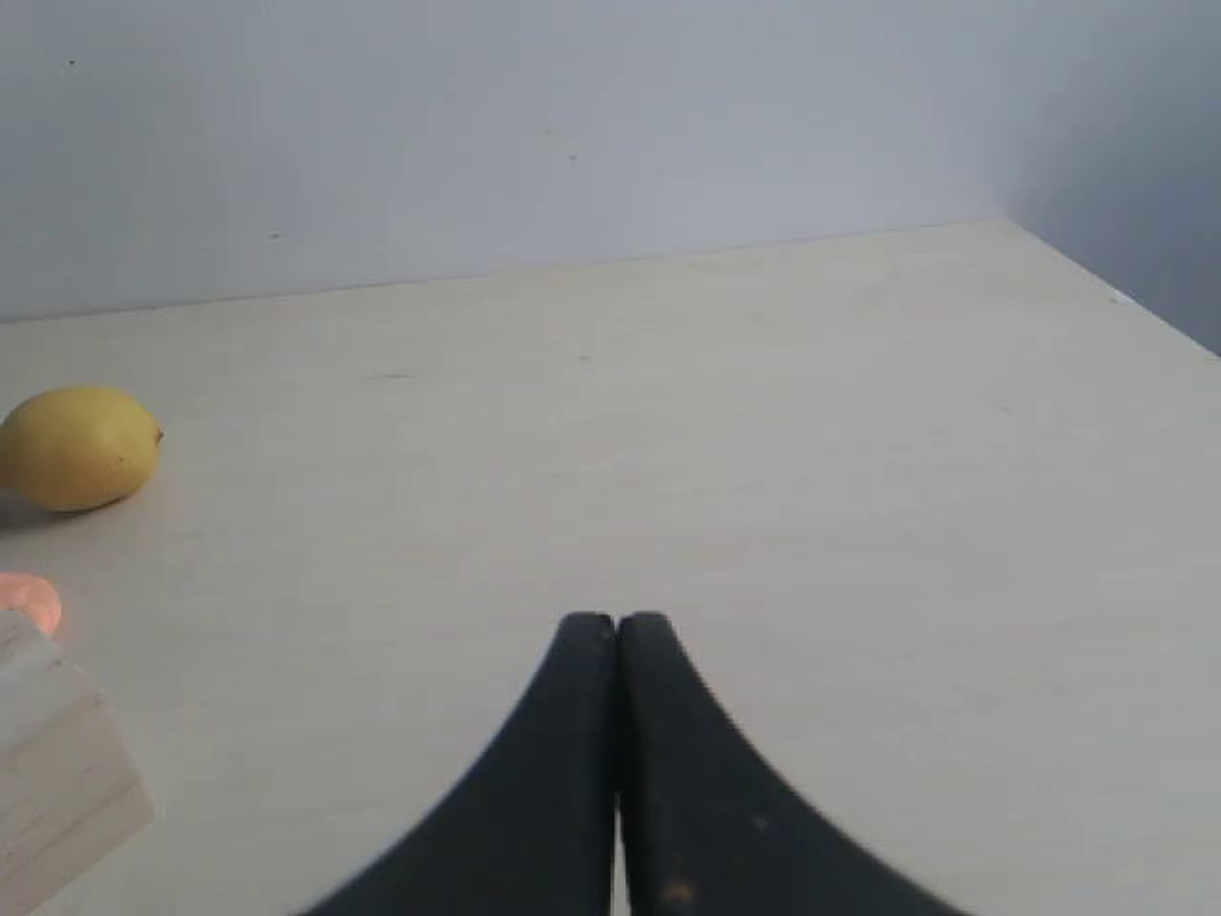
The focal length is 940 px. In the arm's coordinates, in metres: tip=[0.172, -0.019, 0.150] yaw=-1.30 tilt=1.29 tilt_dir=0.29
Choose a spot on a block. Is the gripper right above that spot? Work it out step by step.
Block: pixel (58, 783)
Going straight down, the gripper lands: below the picture
Error right in the picture ≈ -0.167 m
Error up in the picture ≈ 0.084 m
Picture right, in the arm's axes = (cos(yaw), sin(yaw)) = (cos(-1.30), sin(-1.30)) = (0.267, -0.964)
Picture up, in the arm's axes = (-sin(yaw), cos(yaw)) = (0.964, 0.267)
Move = error right * picture right + error up * picture up = -0.167 * (0.267, -0.964) + 0.084 * (0.964, 0.267) = (0.036, 0.183) m
New position = tip + move = (0.172, -0.019) + (0.036, 0.183) = (0.208, 0.164) m
Distance to move = sqrt(0.036^2 + 0.183^2) = 0.187 m
Lined up (within 0.02 m)? 0.187 >= 0.02, so no
